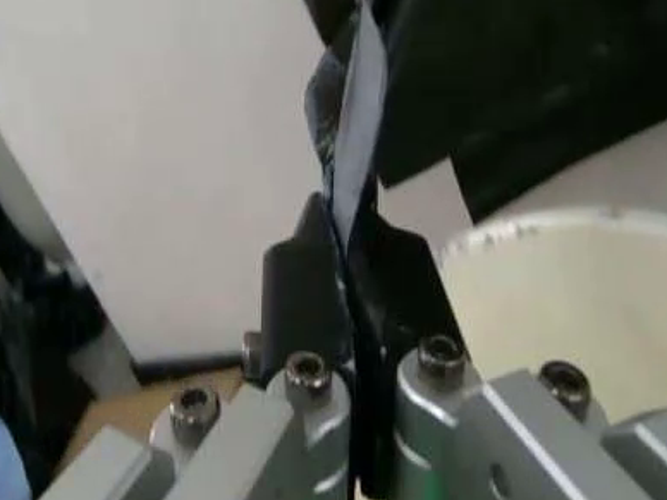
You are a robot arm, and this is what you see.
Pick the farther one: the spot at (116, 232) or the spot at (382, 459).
the spot at (116, 232)

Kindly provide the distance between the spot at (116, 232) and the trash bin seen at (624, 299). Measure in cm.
64.0 centimetres

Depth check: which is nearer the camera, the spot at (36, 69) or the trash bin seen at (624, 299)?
the trash bin seen at (624, 299)

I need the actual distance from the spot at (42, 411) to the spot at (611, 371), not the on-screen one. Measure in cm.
83.7 centimetres

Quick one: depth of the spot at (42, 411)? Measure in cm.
87.1 centimetres

